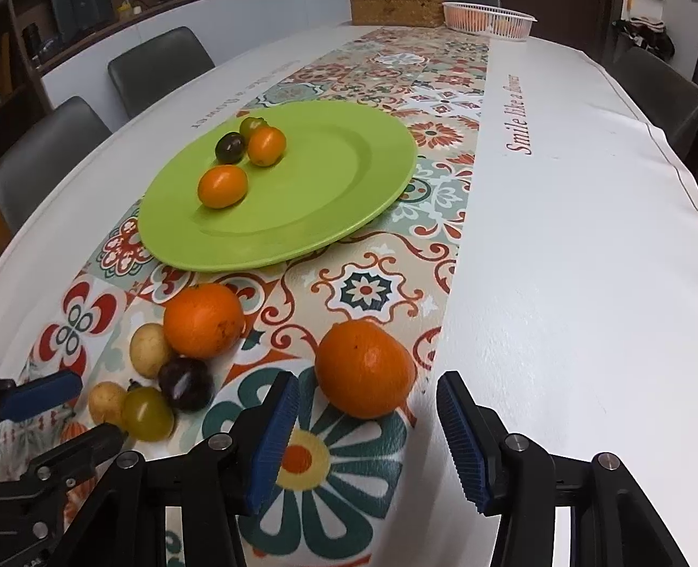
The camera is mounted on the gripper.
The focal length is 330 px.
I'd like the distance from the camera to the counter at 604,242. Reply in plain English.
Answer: Roughly 18 cm.
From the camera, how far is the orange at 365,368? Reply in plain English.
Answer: It's about 11 cm away.
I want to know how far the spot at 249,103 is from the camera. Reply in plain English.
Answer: Roughly 38 cm.
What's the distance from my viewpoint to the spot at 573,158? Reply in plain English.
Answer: I'd estimate 24 cm.
